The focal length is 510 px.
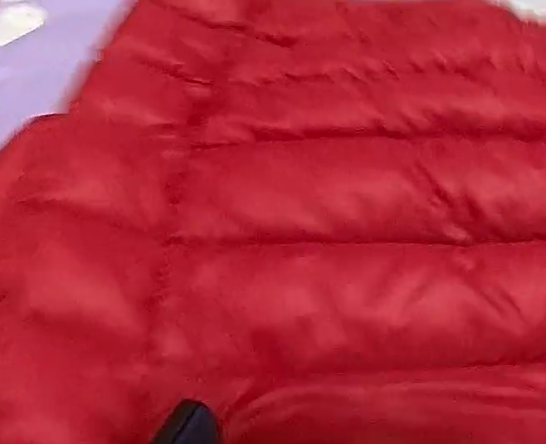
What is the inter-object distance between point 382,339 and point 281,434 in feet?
0.105

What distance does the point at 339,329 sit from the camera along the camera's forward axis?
11.4cm

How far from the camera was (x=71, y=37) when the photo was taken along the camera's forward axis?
0.342m

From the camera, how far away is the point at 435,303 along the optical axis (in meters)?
0.111

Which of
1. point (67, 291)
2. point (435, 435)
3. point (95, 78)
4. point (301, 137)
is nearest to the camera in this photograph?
point (435, 435)

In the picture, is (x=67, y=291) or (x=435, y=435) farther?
(x=67, y=291)

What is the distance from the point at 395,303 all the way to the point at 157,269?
62 millimetres

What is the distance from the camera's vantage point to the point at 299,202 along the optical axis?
0.433 feet

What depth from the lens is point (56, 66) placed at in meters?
0.317

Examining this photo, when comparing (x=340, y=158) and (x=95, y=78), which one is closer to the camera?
(x=340, y=158)

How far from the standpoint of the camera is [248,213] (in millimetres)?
134

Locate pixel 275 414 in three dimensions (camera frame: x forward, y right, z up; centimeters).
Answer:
(11.0, -0.1, -4.3)

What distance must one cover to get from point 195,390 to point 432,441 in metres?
0.056

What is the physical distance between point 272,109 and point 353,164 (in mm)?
37

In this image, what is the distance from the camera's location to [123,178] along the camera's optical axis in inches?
5.80

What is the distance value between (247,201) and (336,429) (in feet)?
0.206

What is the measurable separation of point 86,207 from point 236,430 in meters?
0.075

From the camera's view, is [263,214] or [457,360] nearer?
[457,360]

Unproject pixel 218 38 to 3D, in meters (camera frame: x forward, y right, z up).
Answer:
(0.188, -0.024, 0.070)

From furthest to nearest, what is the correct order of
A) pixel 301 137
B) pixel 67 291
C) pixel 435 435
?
pixel 301 137 → pixel 67 291 → pixel 435 435

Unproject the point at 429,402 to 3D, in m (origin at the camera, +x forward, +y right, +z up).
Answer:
(0.106, 0.034, -0.041)

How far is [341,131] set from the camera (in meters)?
0.148

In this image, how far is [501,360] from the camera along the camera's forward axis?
4.29 inches
